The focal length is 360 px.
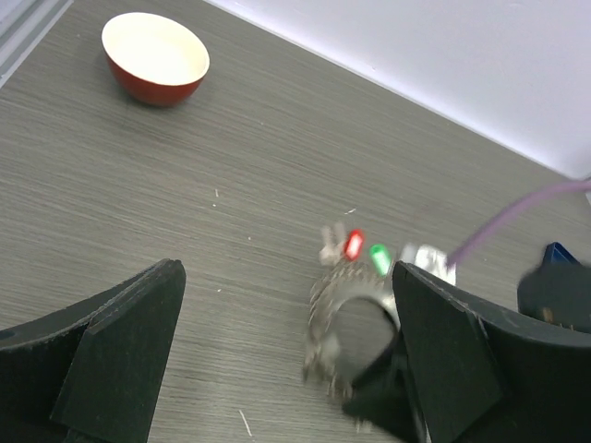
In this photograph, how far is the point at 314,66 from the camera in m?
0.633

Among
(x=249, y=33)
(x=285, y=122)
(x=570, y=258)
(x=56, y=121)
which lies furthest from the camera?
(x=570, y=258)

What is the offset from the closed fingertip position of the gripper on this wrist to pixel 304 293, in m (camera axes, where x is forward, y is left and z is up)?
(0.261, -0.012, -0.061)

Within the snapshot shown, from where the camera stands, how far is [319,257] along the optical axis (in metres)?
0.443

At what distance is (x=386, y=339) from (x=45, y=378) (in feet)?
1.340

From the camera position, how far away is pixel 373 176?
0.560 m

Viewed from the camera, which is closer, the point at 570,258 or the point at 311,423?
the point at 311,423

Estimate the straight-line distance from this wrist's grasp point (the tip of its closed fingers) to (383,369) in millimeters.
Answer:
213

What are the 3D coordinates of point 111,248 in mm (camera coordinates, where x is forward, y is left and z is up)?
(343, 176, -24)

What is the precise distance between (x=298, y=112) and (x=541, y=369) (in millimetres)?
536

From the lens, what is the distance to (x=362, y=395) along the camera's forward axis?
328 mm

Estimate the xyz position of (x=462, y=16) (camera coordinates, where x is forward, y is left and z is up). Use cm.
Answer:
(61.7, -28.5, 35.7)

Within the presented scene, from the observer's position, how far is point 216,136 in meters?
0.465

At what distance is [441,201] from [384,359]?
36.0 cm

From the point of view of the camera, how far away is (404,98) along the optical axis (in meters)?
0.716

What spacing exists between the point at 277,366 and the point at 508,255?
0.466 m

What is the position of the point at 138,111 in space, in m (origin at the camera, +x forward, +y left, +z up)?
(0.431, 0.188, 0.134)

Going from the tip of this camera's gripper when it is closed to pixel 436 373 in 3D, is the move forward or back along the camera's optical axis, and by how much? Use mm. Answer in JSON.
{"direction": "back", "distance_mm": 43}

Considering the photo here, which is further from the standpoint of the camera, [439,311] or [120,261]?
[120,261]

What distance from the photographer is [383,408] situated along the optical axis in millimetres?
305

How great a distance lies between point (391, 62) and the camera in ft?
2.288

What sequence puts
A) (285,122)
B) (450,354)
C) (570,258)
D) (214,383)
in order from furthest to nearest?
(570,258), (285,122), (214,383), (450,354)

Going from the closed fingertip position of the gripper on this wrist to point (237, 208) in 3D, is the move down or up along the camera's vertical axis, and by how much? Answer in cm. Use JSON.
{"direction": "up", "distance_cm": 3.6}

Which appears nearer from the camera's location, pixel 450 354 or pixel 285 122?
pixel 450 354

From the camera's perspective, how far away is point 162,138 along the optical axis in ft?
1.400

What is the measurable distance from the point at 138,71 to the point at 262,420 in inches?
16.20

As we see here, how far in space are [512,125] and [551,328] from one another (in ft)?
2.855
